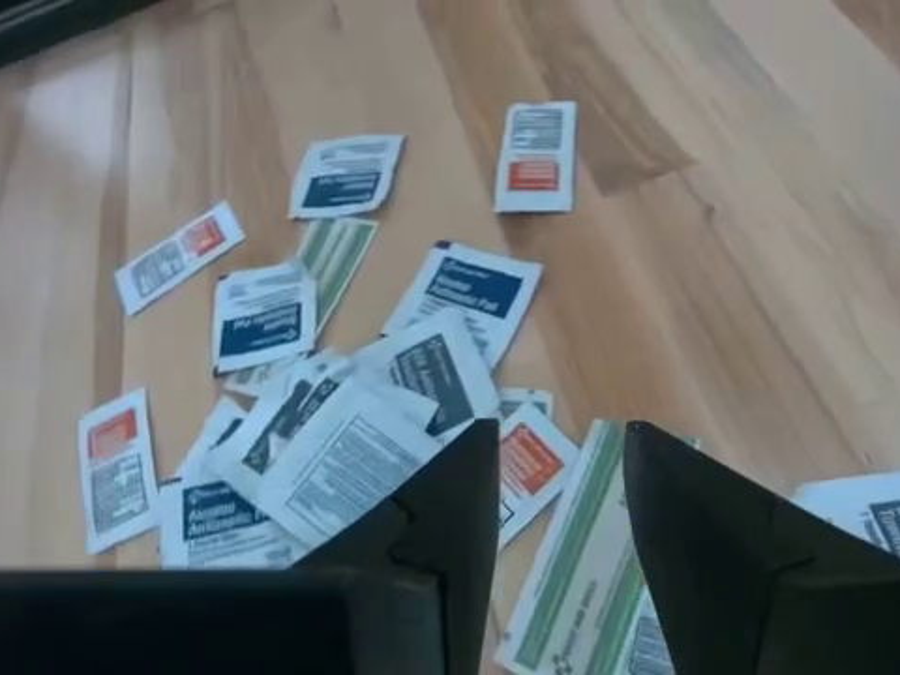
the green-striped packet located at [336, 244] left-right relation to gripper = left
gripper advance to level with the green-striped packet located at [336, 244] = 17.1 cm
